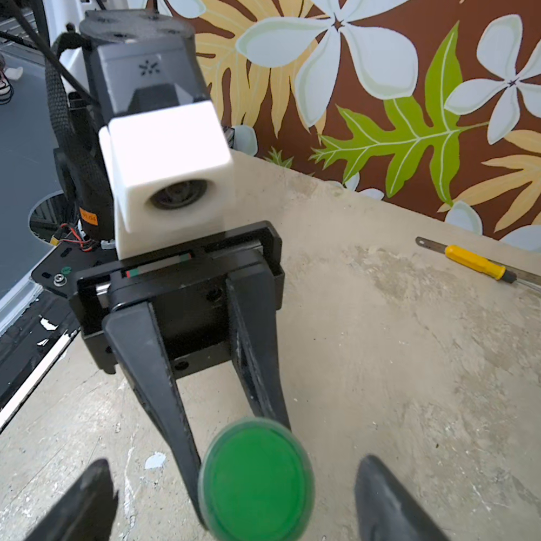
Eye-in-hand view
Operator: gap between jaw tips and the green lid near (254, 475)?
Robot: It's 12 millimetres.
